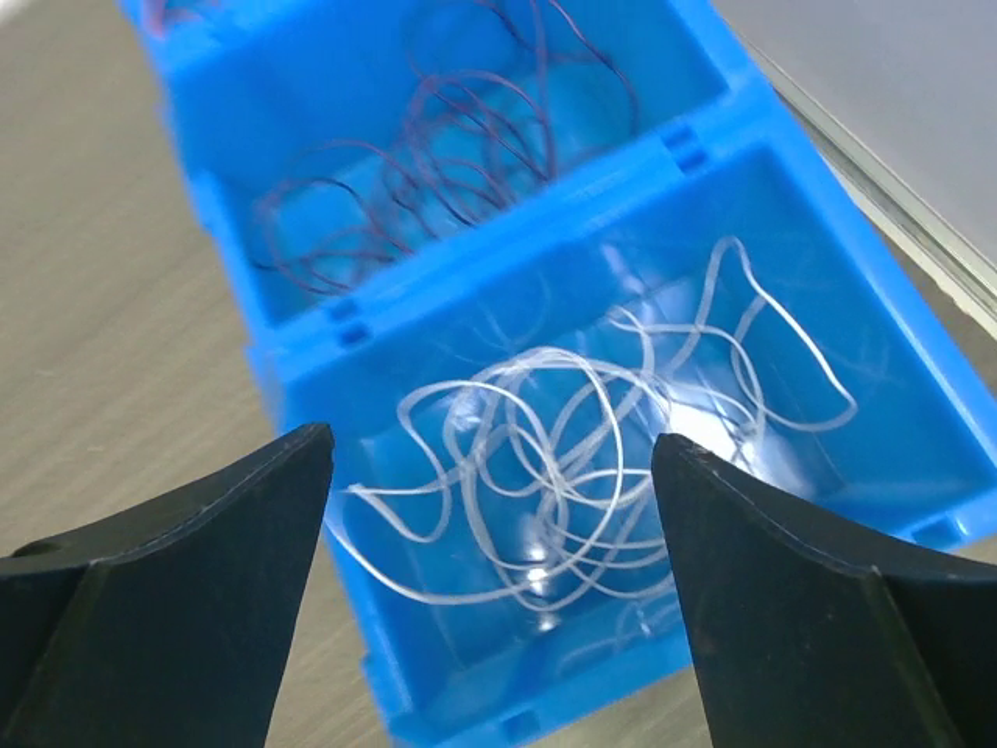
To bring the tool in line with the blue bin at 365,335, nudge it left.
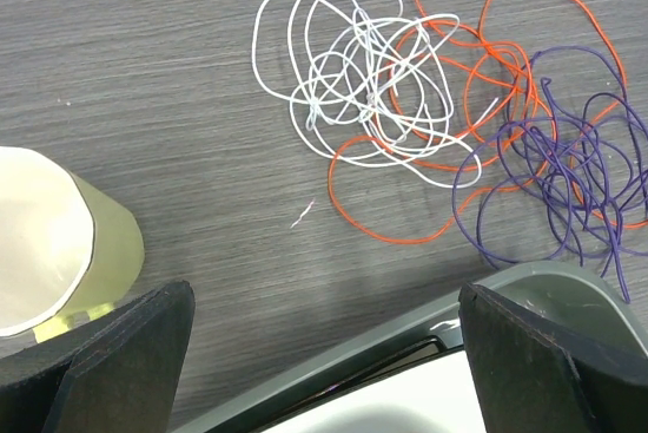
To bring the tool in line with the pale yellow mug at 50,251, nudge it left.
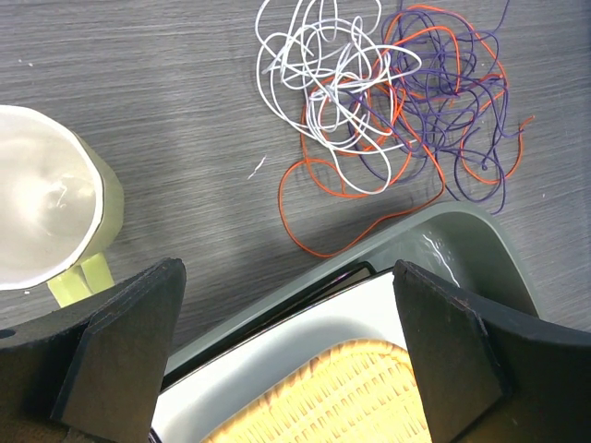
To bring the tool in line with the pale yellow mug at 60,193, nudge it left.
